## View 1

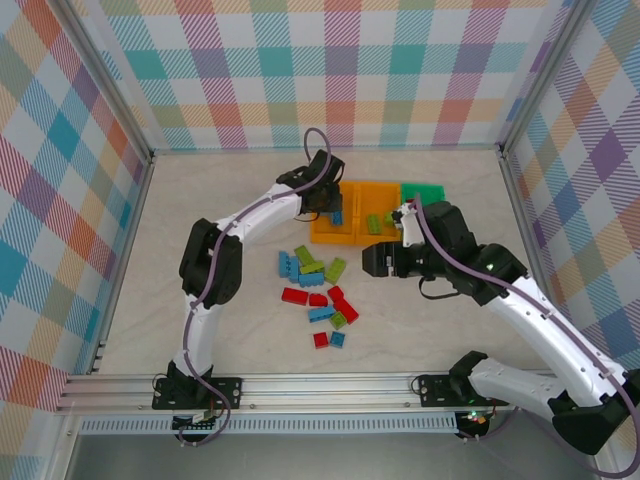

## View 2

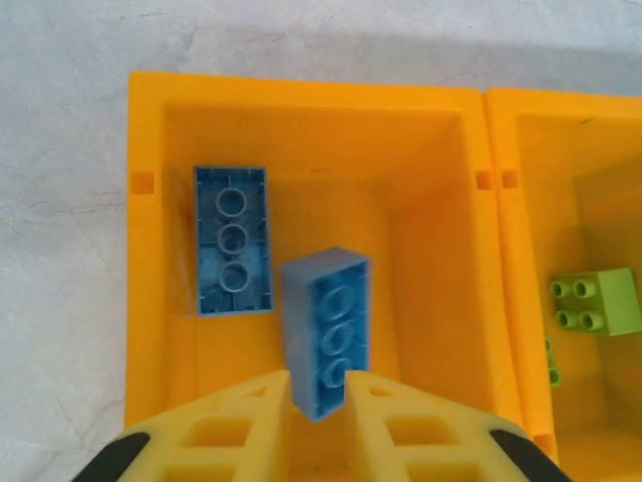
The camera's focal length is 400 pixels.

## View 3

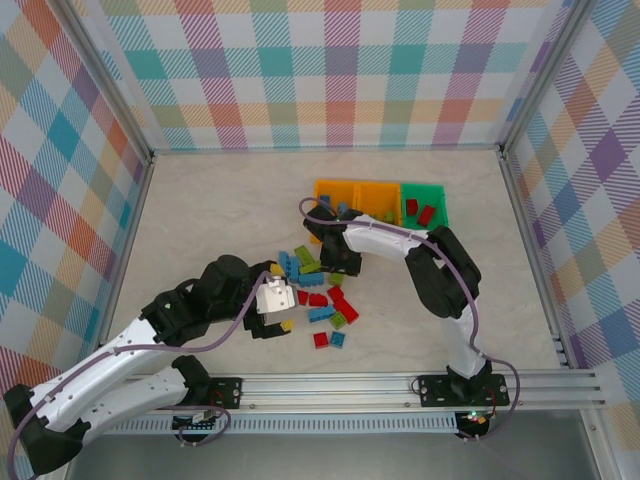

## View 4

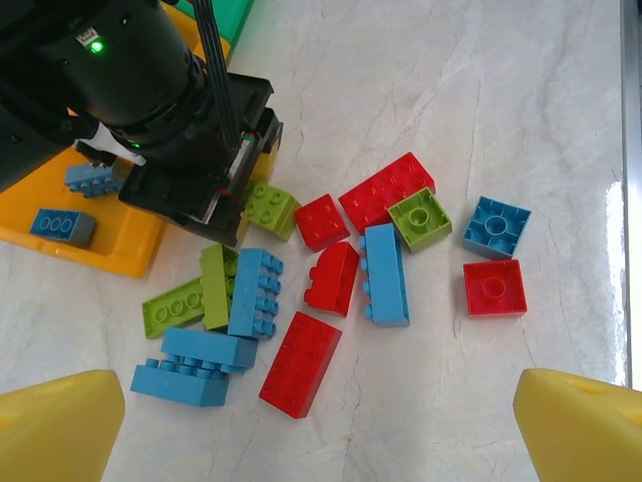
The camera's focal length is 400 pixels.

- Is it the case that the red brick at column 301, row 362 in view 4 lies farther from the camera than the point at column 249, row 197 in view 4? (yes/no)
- No.
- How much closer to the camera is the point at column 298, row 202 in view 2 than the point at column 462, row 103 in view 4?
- 4.3 inches.
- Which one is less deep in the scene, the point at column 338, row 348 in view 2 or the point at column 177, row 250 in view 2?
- The point at column 177, row 250 in view 2.
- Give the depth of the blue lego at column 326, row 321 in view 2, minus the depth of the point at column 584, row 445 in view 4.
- 3.2 inches.
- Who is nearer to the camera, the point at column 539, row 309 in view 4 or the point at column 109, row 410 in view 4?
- The point at column 109, row 410 in view 4.
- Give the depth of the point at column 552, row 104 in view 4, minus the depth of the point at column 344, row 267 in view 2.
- 5.1 inches.
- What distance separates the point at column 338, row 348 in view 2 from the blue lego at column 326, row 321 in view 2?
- 0.5 inches.
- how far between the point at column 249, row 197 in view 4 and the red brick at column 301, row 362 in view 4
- 5.1 inches.
